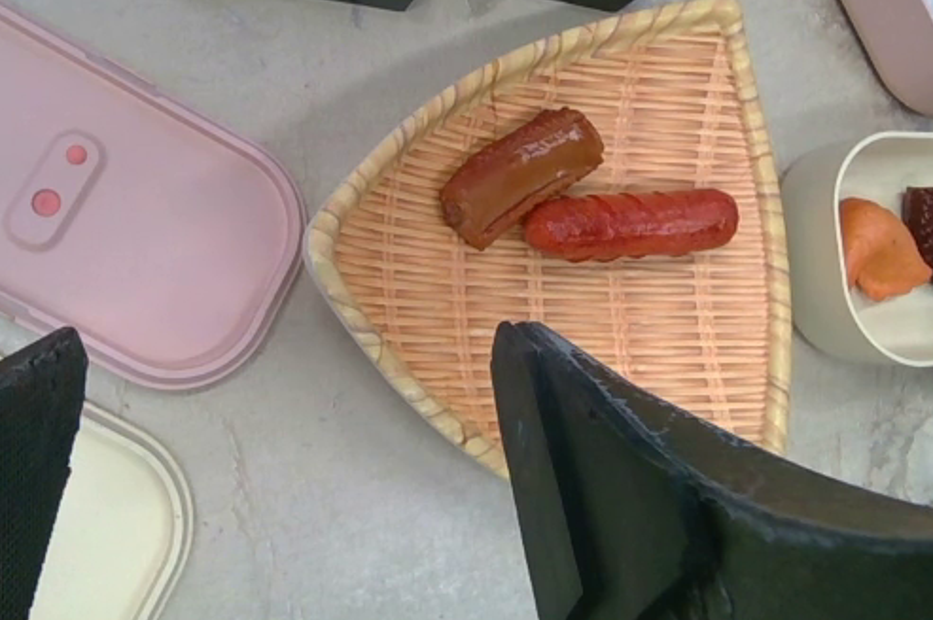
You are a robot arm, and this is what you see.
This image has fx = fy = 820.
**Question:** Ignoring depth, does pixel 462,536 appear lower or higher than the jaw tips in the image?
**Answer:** Lower.

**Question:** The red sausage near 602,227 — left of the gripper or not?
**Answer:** No

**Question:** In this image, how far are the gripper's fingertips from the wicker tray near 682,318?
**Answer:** About 26 cm.

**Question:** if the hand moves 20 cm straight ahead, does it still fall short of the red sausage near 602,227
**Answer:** No

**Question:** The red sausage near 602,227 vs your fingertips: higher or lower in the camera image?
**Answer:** Higher.

